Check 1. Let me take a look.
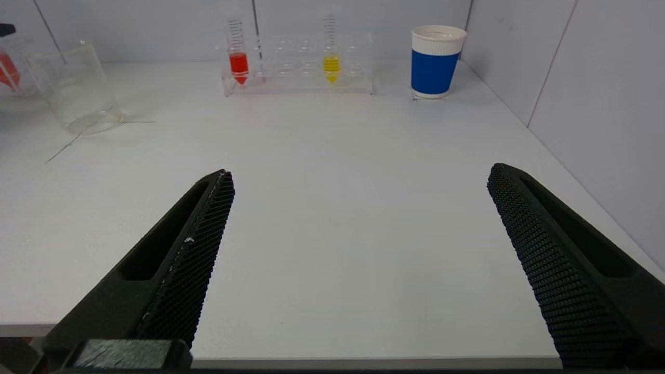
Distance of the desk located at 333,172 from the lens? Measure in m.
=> roughly 0.366 meters
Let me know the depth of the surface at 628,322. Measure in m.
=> roughly 0.065 meters
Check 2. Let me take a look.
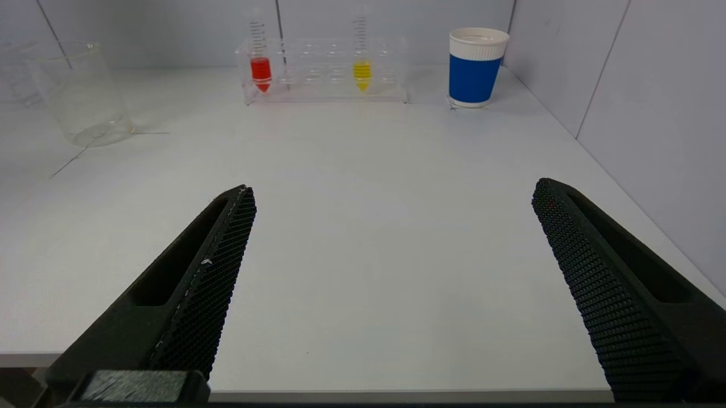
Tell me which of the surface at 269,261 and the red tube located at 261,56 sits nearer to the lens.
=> the surface at 269,261
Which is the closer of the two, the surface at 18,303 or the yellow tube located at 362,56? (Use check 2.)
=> the surface at 18,303
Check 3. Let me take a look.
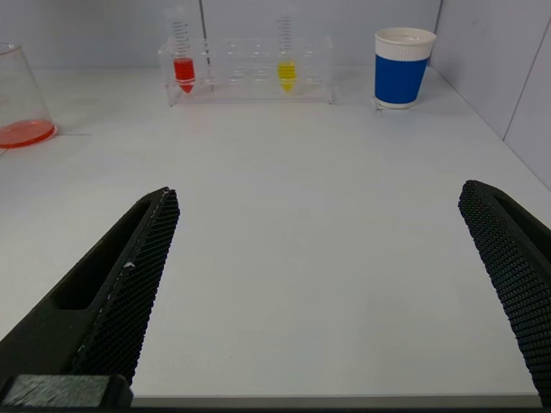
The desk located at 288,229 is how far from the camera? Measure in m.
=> roughly 0.320 meters
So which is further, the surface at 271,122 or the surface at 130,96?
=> the surface at 130,96
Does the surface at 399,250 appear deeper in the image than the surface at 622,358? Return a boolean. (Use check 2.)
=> true
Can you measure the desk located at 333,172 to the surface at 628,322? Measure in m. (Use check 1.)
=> roughly 0.310 meters
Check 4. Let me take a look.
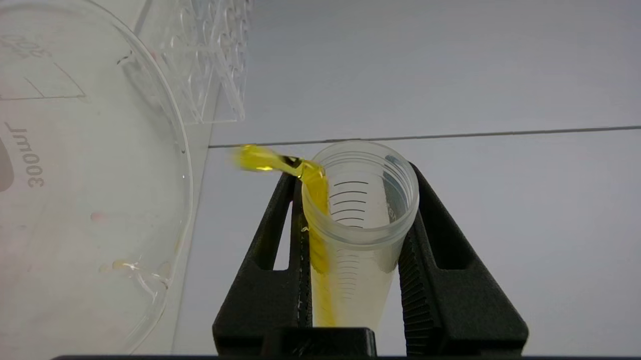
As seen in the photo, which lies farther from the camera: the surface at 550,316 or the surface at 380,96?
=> the surface at 380,96
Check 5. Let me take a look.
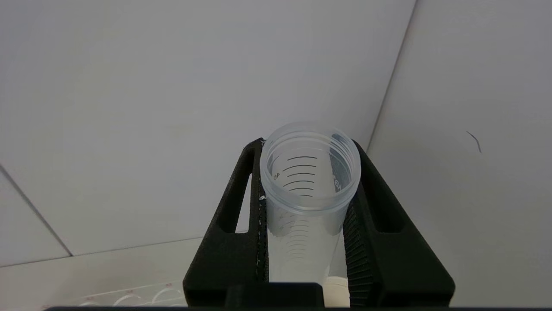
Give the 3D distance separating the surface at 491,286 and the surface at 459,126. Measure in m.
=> roughly 0.126 meters
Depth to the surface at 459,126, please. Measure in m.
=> roughly 0.227 meters
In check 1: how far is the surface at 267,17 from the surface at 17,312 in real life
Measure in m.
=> roughly 0.574 meters
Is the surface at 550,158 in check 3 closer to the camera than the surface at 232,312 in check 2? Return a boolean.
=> false
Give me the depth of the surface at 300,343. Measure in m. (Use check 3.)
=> roughly 0.233 meters
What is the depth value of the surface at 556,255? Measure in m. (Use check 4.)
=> roughly 0.324 meters
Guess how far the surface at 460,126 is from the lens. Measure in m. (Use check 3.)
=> roughly 0.467 meters
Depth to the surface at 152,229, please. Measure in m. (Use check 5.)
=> roughly 0.375 meters
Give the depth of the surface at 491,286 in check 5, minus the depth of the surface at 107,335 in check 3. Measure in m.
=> 0.137 meters
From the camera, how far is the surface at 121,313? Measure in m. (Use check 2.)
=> roughly 0.075 meters
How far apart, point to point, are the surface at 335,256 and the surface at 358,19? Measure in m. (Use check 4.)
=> roughly 0.485 meters
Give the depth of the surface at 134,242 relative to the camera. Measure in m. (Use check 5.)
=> roughly 0.384 meters
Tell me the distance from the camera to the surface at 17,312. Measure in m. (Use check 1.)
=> roughly 0.235 meters
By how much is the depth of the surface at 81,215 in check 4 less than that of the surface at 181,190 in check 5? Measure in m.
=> 0.141 meters
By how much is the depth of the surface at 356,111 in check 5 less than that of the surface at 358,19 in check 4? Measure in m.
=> 0.165 meters
